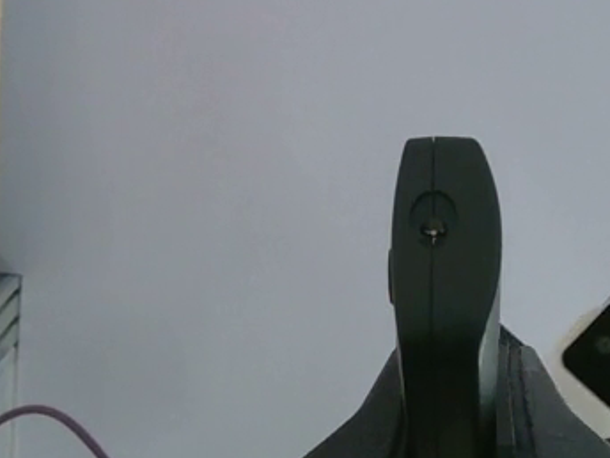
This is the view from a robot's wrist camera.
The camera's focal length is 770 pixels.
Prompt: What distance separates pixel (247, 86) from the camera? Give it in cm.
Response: Estimated at 72.7 cm.

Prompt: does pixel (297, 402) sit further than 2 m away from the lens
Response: No

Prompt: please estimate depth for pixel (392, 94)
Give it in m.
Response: Roughly 0.725 m from the viewpoint.

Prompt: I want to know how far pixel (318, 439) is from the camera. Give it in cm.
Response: I'd estimate 85.4 cm.

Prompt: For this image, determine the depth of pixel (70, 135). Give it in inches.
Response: Around 29.4 in.

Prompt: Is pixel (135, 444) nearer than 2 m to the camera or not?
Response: Yes

